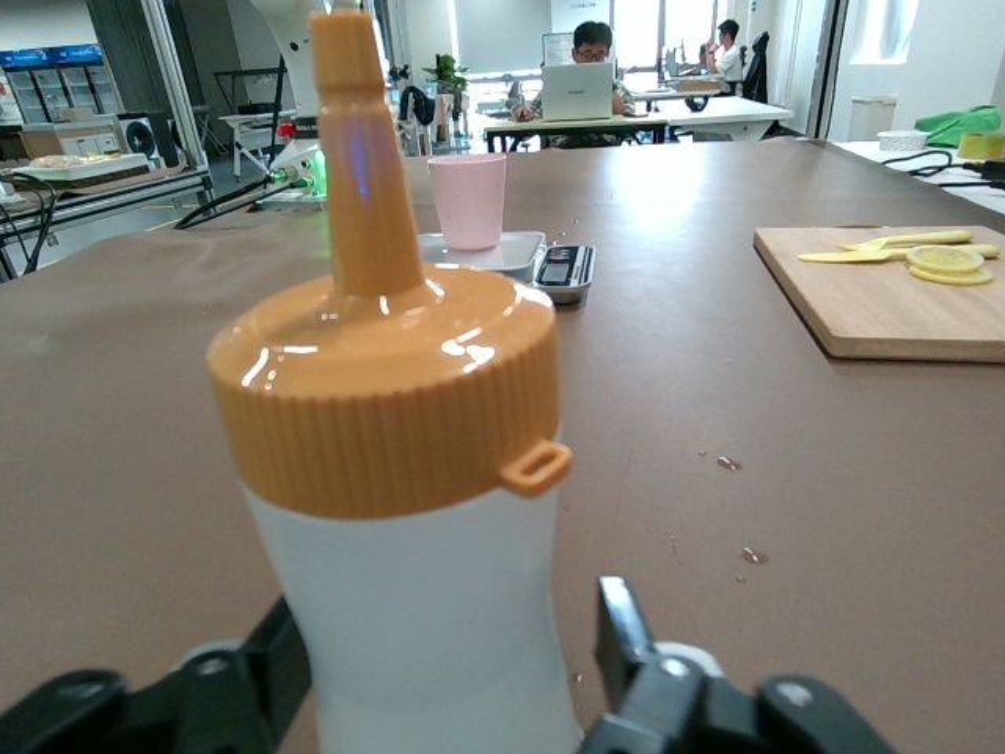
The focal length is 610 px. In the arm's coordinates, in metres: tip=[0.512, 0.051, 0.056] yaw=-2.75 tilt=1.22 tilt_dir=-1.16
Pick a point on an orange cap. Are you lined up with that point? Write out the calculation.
Orange cap: at (388, 388)
Spot straight below the gripper: (487, 743)
Gap right in the picture ≈ 0.005 m (measured in the arm's xy plane; from this camera angle, the point appears left of the landing spot)
Gap up in the picture ≈ -0.059 m (measured in the arm's xy plane; from this camera angle, the point appears above the landing spot)
Picture right, in the arm's axes = (cos(yaw), sin(yaw)) = (cos(-2.75), sin(-2.75)) = (-0.924, -0.382)
Picture up, in the arm's axes = (-sin(yaw), cos(yaw)) = (0.382, -0.924)
Move = gap right × picture right + gap up × picture up = 0.005 × (-0.924, -0.382) + (-0.059) × (0.382, -0.924) = (-0.027, 0.053) m
Target = tip + move = (0.512, 0.051) + (-0.027, 0.053) = (0.485, 0.104) m
Distance to move = √((-0.027)² + 0.053²) = 0.059 m
Lined up (within 0.02 m)? 0.059 ≥ 0.02, so no
